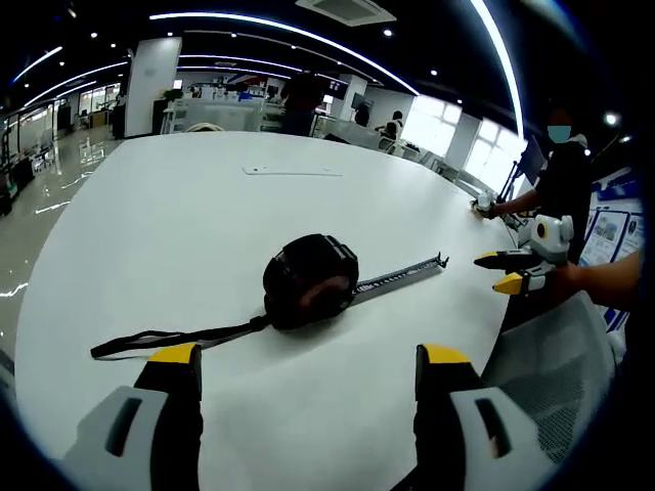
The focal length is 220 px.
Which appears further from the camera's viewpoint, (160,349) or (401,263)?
(401,263)

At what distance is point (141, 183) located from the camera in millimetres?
324

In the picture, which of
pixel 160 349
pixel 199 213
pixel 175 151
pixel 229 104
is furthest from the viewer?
pixel 229 104

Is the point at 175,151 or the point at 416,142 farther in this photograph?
the point at 416,142

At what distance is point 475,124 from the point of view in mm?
3760

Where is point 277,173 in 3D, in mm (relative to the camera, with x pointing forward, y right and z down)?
(506, -104, -192)

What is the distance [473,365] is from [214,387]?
11.67 inches

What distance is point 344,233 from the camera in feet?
1.186

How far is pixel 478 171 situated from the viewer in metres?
4.044

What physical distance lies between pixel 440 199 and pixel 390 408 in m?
0.903

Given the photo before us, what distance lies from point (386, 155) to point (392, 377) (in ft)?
4.846

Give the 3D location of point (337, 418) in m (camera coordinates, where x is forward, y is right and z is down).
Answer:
(0.135, 0.014, 0.137)

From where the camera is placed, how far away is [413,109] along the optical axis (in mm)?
5055

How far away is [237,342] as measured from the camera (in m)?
0.170

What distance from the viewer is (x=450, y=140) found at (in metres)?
4.421

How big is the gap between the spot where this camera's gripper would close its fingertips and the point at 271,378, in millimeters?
74

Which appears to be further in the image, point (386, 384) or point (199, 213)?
point (199, 213)

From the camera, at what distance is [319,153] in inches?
31.62

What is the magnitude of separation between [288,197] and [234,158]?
0.276 metres

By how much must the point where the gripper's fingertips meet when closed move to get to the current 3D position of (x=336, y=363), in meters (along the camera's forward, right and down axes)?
(0.063, 0.012, 0.046)

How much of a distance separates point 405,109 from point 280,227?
22.754 ft

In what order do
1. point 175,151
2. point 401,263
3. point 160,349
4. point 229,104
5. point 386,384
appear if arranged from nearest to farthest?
point 160,349 → point 386,384 → point 401,263 → point 175,151 → point 229,104

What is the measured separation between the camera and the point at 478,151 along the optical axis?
12.930 ft

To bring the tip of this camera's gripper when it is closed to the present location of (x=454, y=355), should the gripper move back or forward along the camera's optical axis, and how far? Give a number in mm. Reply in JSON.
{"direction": "back", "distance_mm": 38}

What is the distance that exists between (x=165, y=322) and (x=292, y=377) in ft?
0.419

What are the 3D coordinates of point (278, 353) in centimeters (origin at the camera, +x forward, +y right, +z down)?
(17.3, -3.6, 9.1)

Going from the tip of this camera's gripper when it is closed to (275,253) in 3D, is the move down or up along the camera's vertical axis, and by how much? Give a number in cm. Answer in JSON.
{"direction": "up", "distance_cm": 5.5}
